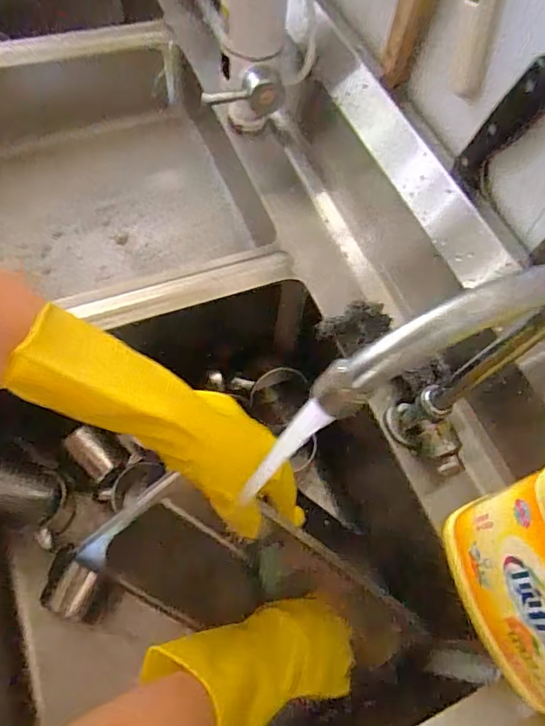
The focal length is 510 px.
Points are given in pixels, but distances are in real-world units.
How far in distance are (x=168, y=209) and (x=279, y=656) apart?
59.0 centimetres

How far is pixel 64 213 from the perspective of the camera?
2.422 ft

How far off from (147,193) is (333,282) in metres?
0.33

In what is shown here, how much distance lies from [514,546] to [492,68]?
13.39 inches

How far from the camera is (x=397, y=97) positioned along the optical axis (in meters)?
0.48

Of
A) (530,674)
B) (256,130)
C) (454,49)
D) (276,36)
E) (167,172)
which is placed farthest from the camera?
(167,172)

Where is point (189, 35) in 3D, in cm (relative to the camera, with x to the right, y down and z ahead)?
(-13.2, -52.3, 80.4)

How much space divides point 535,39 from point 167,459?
0.39 m

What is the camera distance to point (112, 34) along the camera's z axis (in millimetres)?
735

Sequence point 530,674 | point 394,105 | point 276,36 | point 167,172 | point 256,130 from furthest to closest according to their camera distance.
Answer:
point 167,172 → point 256,130 → point 276,36 → point 394,105 → point 530,674

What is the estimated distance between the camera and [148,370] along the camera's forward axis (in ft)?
1.20

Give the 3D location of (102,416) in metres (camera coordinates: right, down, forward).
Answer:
(-0.116, 0.036, 0.346)

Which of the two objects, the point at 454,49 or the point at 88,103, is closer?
the point at 454,49

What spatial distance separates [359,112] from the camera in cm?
51.4

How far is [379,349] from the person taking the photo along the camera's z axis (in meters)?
0.22

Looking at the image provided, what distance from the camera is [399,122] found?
47.9 cm

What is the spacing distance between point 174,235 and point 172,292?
8.58 inches

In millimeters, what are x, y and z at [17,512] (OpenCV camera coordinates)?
(-290, 169, 578)

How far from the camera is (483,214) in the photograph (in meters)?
0.43

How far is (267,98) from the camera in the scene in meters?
0.58

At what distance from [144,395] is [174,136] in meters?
0.61

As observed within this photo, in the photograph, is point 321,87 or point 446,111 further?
point 321,87

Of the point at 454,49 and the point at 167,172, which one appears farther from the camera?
the point at 167,172
